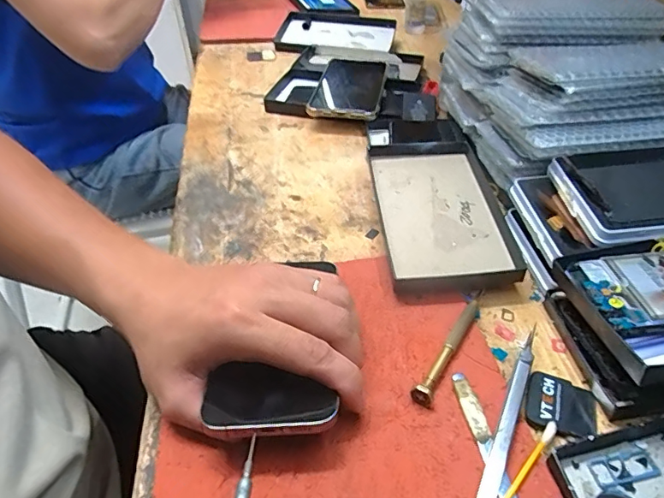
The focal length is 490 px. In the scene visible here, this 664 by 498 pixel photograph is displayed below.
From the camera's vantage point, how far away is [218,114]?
1.926ft

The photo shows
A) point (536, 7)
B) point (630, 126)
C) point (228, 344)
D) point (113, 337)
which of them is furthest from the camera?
point (113, 337)

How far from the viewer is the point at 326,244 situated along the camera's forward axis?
0.41 meters

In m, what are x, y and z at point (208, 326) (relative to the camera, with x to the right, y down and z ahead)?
(-0.063, 0.040, 0.262)

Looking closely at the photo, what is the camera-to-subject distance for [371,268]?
379 millimetres

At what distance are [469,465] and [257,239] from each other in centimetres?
24.5

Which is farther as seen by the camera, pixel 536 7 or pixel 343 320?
pixel 536 7

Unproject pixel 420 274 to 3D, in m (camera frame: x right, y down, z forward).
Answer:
(0.063, 0.018, 0.341)

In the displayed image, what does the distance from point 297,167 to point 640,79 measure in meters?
0.32

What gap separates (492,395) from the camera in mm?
287

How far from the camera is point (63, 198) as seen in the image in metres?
0.37

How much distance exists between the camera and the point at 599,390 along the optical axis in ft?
0.92

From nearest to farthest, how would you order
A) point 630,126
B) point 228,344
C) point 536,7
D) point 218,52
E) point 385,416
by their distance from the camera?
point 228,344, point 385,416, point 630,126, point 536,7, point 218,52

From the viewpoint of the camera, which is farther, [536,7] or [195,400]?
[536,7]

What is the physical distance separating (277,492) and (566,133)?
33.7cm

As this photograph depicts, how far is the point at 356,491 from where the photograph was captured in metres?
0.25

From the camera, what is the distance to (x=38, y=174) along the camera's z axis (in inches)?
14.91

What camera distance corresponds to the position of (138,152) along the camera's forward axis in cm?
85.9

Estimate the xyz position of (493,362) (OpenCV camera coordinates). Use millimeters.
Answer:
(106, 74, 308)

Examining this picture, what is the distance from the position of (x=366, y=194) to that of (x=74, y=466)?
30.4cm

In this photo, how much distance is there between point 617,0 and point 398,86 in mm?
266

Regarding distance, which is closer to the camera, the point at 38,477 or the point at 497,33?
the point at 38,477

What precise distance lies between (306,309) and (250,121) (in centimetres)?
35.7
